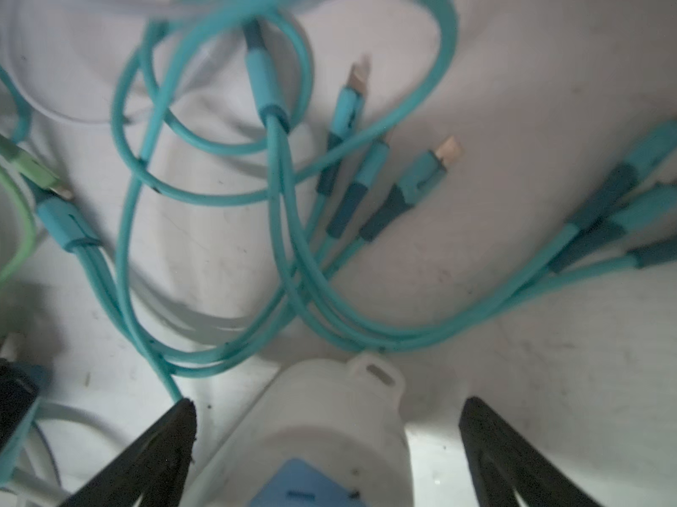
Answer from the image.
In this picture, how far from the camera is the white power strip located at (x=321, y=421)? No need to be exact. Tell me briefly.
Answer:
The camera is 80 mm from the white power strip located at (x=321, y=421).
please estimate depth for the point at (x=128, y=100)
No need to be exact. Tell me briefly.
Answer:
It's 112 mm away.
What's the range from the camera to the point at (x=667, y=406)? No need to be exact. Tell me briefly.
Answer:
About 91 mm.
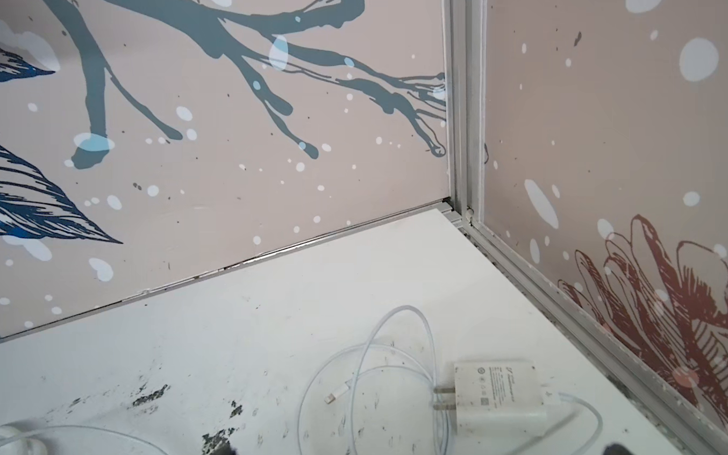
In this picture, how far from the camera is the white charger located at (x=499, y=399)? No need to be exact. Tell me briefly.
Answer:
The camera is 223 mm from the white charger located at (x=499, y=399).
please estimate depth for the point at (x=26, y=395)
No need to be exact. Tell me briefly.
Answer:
It's 349 mm away.
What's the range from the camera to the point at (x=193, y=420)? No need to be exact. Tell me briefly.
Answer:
About 292 mm.
